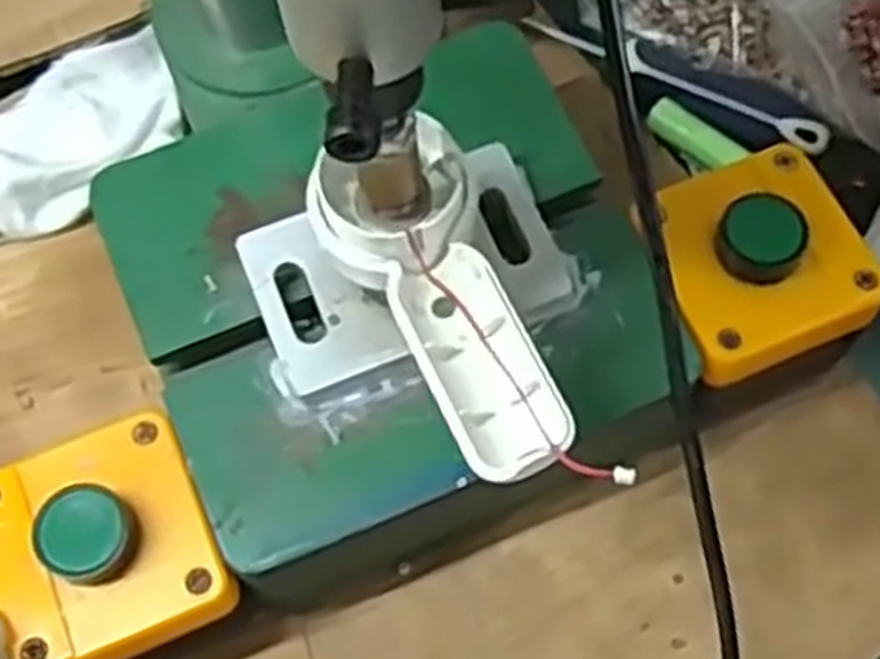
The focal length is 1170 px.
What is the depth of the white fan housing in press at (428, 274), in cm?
32.4
